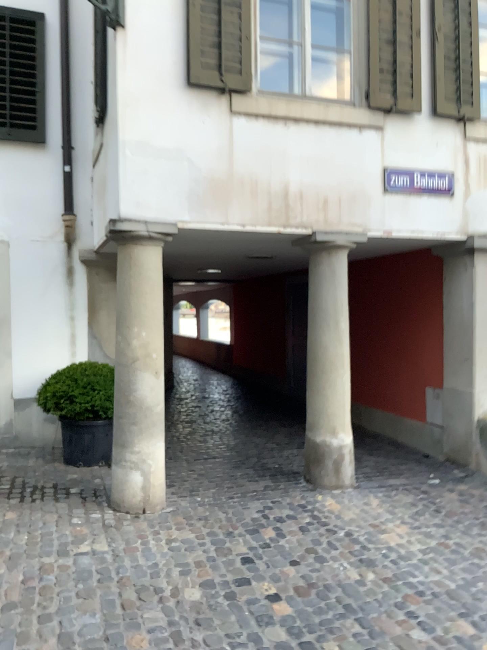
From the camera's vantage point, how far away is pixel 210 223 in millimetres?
4301

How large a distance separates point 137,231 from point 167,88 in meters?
1.14

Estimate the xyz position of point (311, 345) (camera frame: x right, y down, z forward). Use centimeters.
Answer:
(61, 24, 476)

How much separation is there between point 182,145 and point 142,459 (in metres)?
2.44

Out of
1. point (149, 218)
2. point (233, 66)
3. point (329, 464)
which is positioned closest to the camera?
point (149, 218)

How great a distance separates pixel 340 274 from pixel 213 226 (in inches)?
47.5

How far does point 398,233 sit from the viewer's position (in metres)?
4.88

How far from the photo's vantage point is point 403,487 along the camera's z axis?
4.67 metres

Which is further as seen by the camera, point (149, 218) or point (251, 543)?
point (149, 218)

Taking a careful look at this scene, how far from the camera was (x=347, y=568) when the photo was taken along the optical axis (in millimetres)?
3225

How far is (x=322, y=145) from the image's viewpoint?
15.3 feet

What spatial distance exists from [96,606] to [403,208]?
3.93 meters

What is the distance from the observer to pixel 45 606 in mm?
2787

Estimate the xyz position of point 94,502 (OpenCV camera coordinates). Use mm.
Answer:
(-1146, 1425, 4211)

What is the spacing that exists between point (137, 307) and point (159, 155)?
1.18m

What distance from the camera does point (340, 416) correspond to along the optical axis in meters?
4.74

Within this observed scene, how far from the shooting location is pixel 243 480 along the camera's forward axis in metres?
4.77

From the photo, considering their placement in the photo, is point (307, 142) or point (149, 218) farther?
point (307, 142)

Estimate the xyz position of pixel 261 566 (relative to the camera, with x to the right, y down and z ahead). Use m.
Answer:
(0.11, 1.48, 3.26)

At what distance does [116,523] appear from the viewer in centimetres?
385

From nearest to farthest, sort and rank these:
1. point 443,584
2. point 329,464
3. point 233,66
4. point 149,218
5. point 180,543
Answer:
point 443,584 → point 180,543 → point 149,218 → point 233,66 → point 329,464

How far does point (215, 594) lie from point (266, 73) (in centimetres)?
392

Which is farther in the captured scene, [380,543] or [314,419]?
[314,419]
